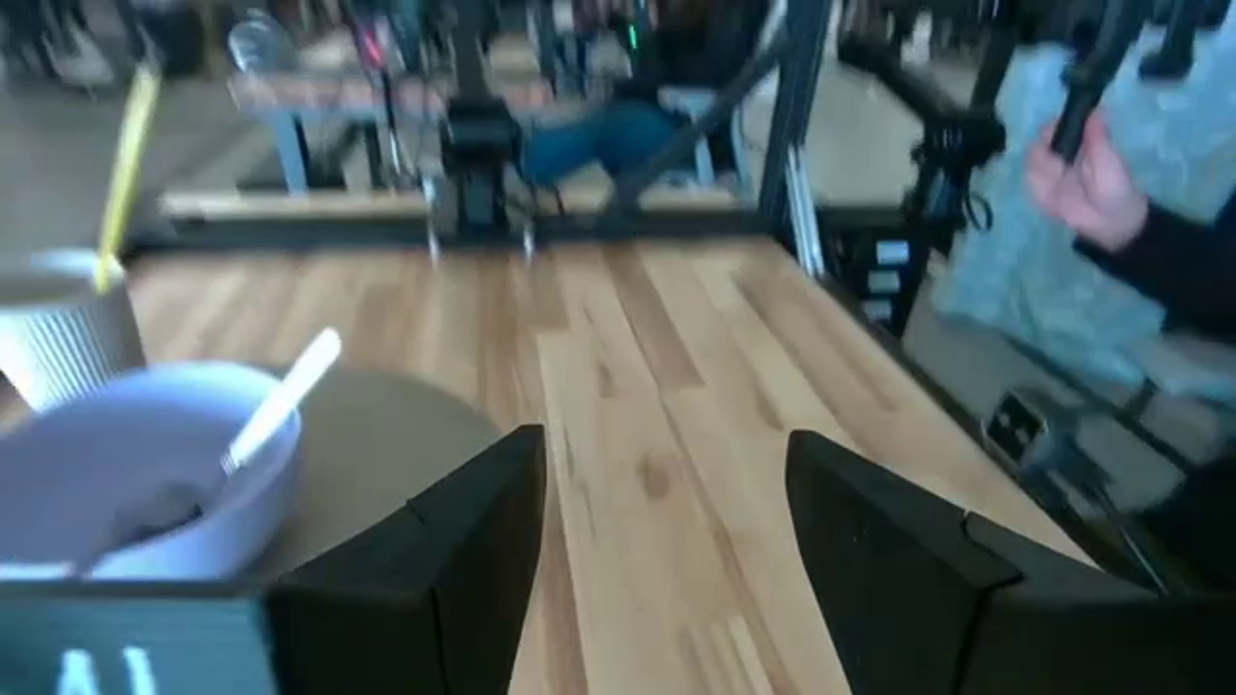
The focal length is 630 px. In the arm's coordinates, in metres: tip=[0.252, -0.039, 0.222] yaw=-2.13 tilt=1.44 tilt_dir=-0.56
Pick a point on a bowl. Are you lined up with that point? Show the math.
Bowl: at (136, 441)
Spot straight below the gripper: below the image
Offset right in the image: about -0.294 m
Offset up in the image: about 0.210 m
Image right, in the arm's axes = (cos(yaw), sin(yaw)) = (cos(-2.13), sin(-2.13)) = (-0.531, -0.848)
Image up, in the arm's axes = (-sin(yaw), cos(yaw)) = (0.848, -0.531)
Move = offset right * image right + offset up * image up = -0.294 * (-0.531, -0.848) + 0.210 * (0.848, -0.531) = (0.334, 0.138) m
Goal = tip + move = (0.252, -0.039) + (0.334, 0.138) = (0.586, 0.099) m
Length of the move = sqrt(0.334^2 + 0.138^2) = 0.361 m
Lined up (within 0.02 m)? 0.361 >= 0.02, so no
